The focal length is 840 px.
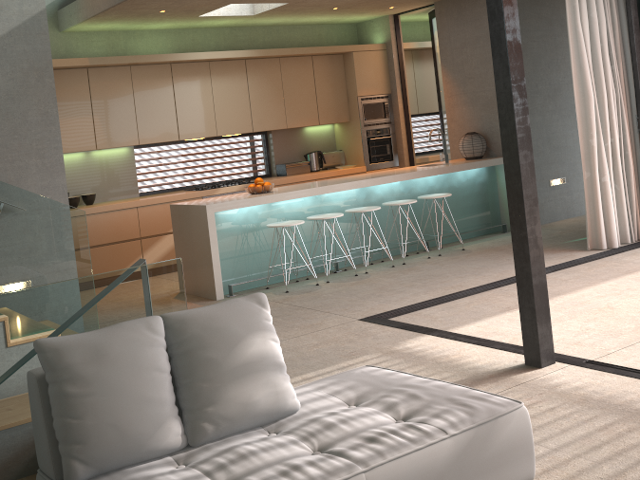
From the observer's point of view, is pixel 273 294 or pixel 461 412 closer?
pixel 461 412

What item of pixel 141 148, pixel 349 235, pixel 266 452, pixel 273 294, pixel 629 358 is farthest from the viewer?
pixel 141 148

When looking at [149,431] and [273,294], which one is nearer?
[149,431]

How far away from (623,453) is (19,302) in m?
2.61

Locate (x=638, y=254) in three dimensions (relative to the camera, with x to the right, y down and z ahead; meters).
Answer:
(2.99, 0.13, 8.05)

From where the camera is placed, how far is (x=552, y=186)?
10.6 meters

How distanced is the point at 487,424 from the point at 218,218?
527 centimetres

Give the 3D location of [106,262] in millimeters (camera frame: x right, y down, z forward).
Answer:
(-2389, 246, 9426)

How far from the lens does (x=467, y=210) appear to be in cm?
999

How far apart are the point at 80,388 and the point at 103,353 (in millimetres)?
144

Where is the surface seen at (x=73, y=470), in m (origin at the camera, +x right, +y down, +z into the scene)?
(-0.84, 0.78, 2.92)

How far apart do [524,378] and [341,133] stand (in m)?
7.39

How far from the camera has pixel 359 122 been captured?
11.4 meters

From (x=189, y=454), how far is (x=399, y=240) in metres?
6.45

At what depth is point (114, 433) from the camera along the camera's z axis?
9.80 ft

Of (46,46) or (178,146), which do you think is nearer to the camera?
(46,46)

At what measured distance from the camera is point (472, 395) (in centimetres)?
338

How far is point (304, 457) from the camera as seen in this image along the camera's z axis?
2.96 metres

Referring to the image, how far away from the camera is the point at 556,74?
10569 mm

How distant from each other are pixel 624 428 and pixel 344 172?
757cm

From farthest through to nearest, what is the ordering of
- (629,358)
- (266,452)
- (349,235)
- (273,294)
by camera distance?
(349,235) → (273,294) → (629,358) → (266,452)

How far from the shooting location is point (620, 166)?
841 centimetres

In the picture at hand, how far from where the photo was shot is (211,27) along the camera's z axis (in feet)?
35.1
